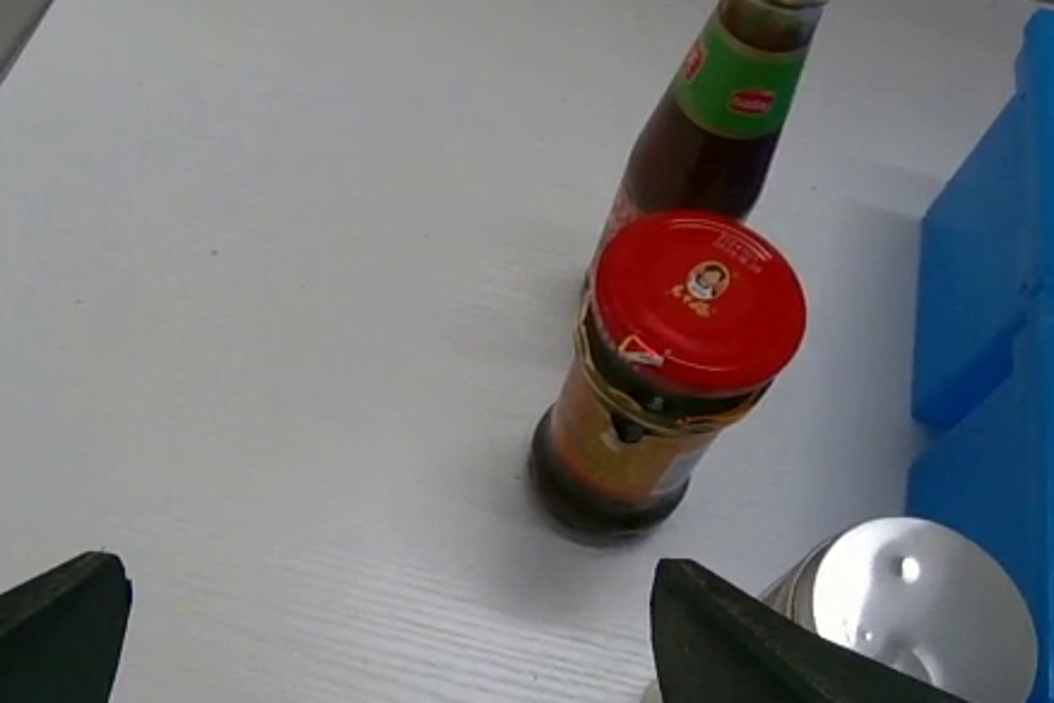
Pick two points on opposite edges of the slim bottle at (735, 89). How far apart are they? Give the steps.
True size: about 3.8 cm
Opposite edges: (681, 68), (786, 110)
Size in the image = sqrt((786 - 681)^2 + (110 - 68)^2) = 113 px
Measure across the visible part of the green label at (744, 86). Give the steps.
True size: about 3.7 cm
Opposite edges: (683, 63), (787, 103)
Size in the image = sqrt((787 - 683)^2 + (103 - 63)^2) = 111 px
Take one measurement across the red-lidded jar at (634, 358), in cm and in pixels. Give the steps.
True size: about 5.6 cm
Opposite edges: (582, 318), (723, 427)
Size in the image = sqrt((723 - 582)^2 + (427 - 318)^2) = 178 px
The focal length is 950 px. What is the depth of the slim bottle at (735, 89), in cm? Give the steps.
Depth = focal length * true size / size in the image = 950 * 3.8 / 113 = 31.9 cm
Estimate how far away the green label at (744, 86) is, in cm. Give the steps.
Depth = focal length * true size / size in the image = 950 * 3.7 / 111 = 31.7 cm
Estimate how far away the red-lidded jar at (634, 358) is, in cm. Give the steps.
Depth = focal length * true size / size in the image = 950 * 5.6 / 178 = 29.9 cm
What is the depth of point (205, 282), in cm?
43.7
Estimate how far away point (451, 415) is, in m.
0.41
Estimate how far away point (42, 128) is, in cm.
47.1
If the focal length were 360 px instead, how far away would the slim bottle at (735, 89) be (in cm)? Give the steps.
Depth = focal length * true size / size in the image = 360 * 3.8 / 113 = 12.1 cm
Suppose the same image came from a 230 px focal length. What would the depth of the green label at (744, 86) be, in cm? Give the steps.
Depth = focal length * true size / size in the image = 230 * 3.7 / 111 = 7.7 cm
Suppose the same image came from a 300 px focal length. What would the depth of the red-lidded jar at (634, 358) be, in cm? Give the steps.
Depth = focal length * true size / size in the image = 300 * 5.6 / 178 = 9.4 cm
